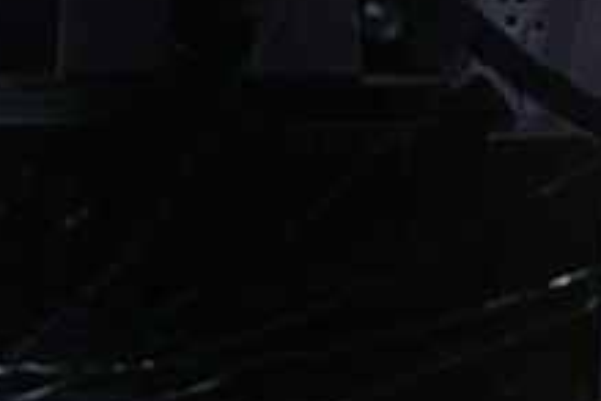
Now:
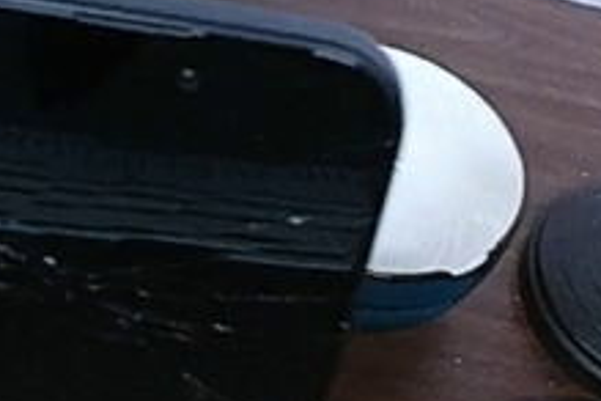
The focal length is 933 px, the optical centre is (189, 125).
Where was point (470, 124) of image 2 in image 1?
hidden
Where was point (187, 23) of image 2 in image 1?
moved
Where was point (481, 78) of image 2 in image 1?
out of view
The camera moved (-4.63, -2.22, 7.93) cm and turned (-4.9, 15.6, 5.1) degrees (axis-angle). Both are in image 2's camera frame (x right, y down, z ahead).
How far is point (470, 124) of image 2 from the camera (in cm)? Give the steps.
Same point in image 1: hidden, so can't triangulate
Depth by eye ≈ 33.9 cm
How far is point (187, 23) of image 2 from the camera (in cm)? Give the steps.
Same point in image 1: it moved, so can't triangulate
Depth by eye ≈ 11.4 cm
